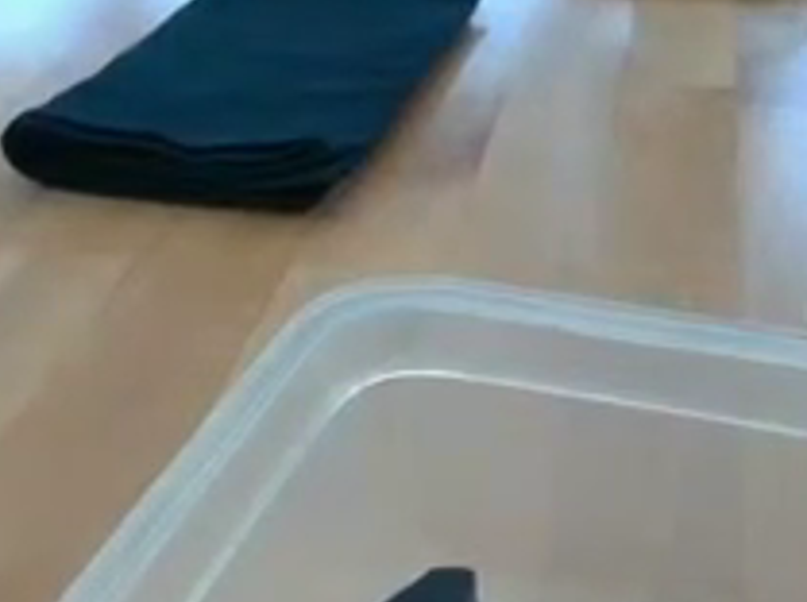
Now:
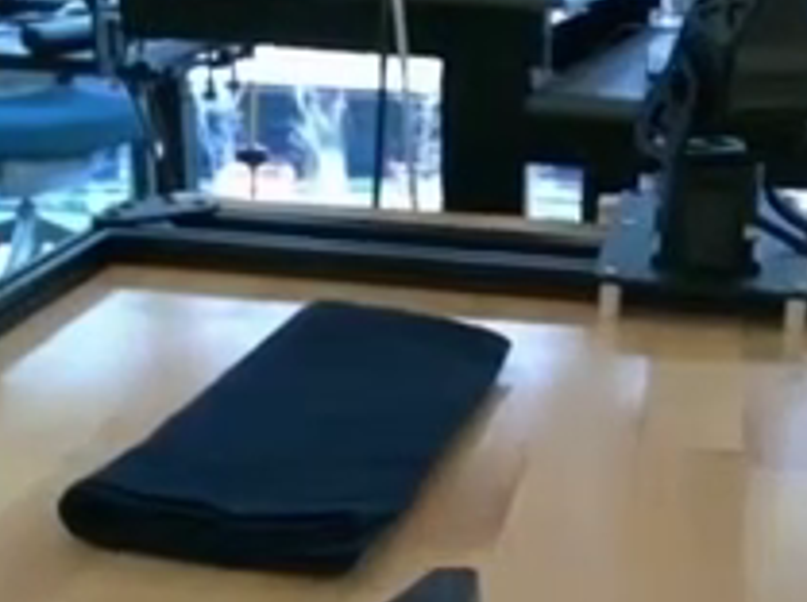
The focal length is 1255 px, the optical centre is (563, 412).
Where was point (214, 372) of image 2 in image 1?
[165, 11]
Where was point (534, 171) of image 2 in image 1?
out of view
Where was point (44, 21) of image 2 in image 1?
out of view
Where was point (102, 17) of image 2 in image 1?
out of view
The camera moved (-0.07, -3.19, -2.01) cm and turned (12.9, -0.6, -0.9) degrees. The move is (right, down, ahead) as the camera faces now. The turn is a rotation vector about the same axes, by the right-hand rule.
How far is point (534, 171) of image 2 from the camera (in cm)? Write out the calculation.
Same point in image 1: out of view, so can't triangulate
Depth by eye: about 104.4 cm
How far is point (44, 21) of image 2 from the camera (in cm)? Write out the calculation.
Same point in image 1: out of view, so can't triangulate
Depth by eye: about 183.7 cm
